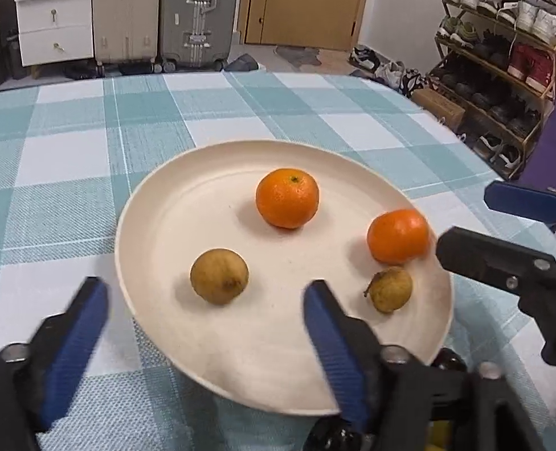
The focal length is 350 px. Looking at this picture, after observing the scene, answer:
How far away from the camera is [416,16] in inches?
76.02

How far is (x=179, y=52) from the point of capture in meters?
1.456

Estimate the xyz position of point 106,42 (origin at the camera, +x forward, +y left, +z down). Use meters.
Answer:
(1.264, 0.738, -0.816)

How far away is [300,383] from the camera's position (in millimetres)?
154

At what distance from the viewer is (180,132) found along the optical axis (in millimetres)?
289

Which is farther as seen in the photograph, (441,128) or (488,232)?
(441,128)

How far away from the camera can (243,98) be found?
1.200 feet

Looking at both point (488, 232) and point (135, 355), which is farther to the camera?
point (488, 232)

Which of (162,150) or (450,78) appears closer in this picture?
(162,150)

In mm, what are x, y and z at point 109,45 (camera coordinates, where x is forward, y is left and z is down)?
(1279, 726, -809)

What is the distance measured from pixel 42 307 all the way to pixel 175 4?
61.49 inches

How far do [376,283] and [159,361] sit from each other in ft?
0.397

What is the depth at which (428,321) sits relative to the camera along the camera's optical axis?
0.608ft

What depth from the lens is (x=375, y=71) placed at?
2120mm

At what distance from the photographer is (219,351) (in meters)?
0.156

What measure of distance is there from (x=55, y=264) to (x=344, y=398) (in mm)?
169

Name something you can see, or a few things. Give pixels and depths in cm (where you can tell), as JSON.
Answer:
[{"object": "shoe rack", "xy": [500, 23]}, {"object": "dark round fruit", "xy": [330, 442], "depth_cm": 12.4}, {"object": "cream plate", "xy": [215, 364], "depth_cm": 14.8}]

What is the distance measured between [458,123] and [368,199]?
159.0 centimetres
